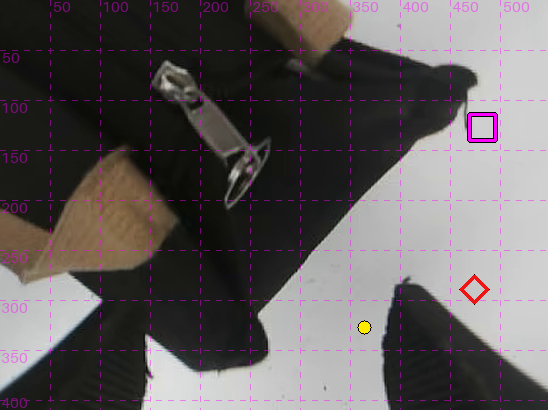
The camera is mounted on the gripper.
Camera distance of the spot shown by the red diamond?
About 32.9 cm.
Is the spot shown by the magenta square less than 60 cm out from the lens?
Yep.
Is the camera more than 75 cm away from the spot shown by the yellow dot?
Nope.
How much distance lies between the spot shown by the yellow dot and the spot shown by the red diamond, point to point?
About 6.4 cm.
